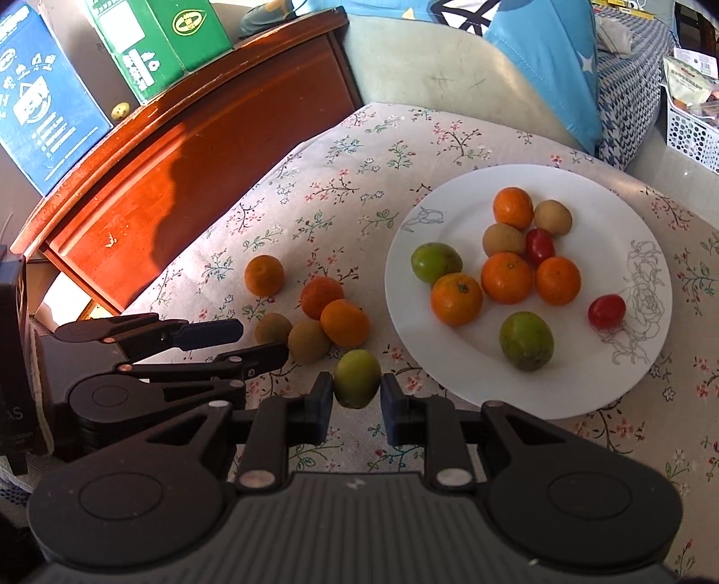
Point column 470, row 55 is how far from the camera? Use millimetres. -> About 257 mm.
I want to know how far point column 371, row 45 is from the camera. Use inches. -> Depth: 13.4 in.
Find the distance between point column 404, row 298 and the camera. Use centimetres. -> 21.7 cm from the camera.
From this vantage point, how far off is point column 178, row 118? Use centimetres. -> Close to 29.2 cm.
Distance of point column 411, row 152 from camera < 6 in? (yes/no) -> no
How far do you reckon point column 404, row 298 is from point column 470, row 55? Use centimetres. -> Straight line: 26.6 cm.
